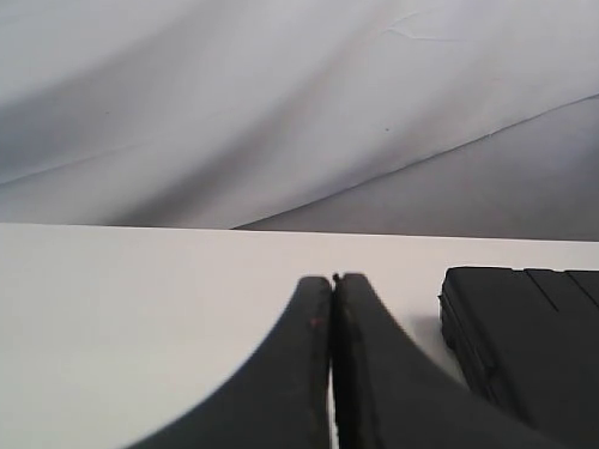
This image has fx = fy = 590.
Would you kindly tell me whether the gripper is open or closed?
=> The gripper appears to be closed.
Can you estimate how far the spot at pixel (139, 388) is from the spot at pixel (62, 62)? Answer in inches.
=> 22.0 inches
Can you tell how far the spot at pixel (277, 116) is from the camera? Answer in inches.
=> 35.0 inches
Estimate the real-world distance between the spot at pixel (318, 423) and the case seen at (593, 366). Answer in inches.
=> 15.8 inches
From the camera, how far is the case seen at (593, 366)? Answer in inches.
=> 16.0 inches
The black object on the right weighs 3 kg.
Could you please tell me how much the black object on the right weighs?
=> The black object on the right weighs 3 kg.
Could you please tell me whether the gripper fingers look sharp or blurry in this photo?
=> The gripper fingers look blurry.
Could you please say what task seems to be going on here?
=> Possibly approaching a black object
